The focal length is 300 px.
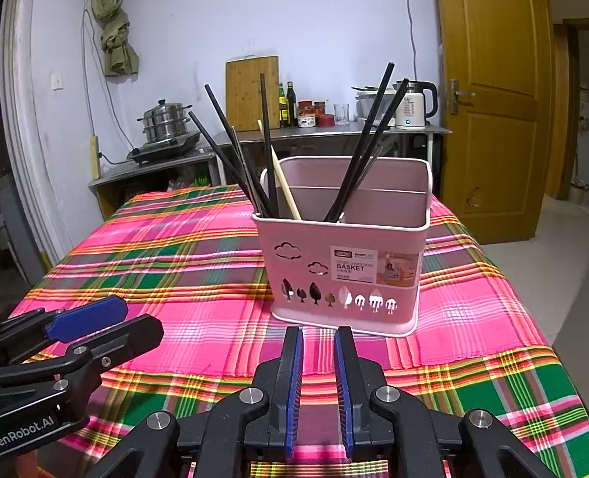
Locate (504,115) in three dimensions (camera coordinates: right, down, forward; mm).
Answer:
(1136, -715, 1273)

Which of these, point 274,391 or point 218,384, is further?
point 218,384

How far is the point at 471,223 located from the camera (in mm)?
1564

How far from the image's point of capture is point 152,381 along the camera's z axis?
0.770 ft

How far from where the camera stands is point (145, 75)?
1518mm

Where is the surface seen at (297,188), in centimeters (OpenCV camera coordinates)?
(0.3, -4.7, 27.6)

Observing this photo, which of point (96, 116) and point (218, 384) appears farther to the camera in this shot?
point (96, 116)

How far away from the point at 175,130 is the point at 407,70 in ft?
4.444

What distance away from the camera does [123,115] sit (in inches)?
62.42

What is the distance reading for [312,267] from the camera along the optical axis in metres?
0.257

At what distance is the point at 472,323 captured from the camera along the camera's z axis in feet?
0.797

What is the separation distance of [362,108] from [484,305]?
1542 millimetres

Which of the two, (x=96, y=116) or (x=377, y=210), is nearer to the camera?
(x=377, y=210)

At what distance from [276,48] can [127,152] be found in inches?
43.03

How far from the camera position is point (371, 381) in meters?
0.082

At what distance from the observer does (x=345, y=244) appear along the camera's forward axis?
0.233 metres

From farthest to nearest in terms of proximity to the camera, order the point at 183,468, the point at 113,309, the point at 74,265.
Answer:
the point at 74,265
the point at 113,309
the point at 183,468

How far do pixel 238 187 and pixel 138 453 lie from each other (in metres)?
0.681

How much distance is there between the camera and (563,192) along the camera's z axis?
86.42 inches

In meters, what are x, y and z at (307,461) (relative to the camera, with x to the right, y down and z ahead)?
(0.006, 0.146, 0.161)

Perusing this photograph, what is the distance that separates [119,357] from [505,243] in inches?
82.75

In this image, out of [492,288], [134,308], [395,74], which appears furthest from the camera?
[395,74]

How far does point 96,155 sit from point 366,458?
1.713 m
